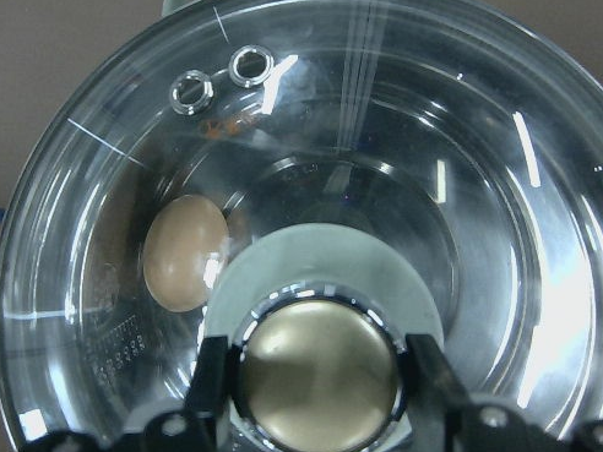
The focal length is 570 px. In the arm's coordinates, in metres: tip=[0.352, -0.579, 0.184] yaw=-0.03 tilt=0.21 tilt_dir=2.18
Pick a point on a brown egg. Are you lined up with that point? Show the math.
Brown egg: pixel (185, 250)
Going straight down, the gripper lands at: (316, 370)
Gap right in the image ≈ -0.067 m
Gap up in the image ≈ 0.026 m
Image right, in the arm's axes = (cos(yaw), sin(yaw)) = (cos(-0.03), sin(-0.03)) = (1.000, -0.030)
Image up, in the arm's axes = (-sin(yaw), cos(yaw)) = (0.030, 1.000)
Move = gap right × image right + gap up × image up = -0.067 × (1.000, -0.030) + 0.026 × (0.030, 1.000) = (-0.066, 0.028) m
New position = tip + move = (0.352, -0.579) + (-0.066, 0.028) = (0.286, -0.551) m
Distance to move = √((-0.066)² + 0.028²) = 0.072 m
Lined up (within 0.02 m)? 0.072 ≥ 0.02, so no
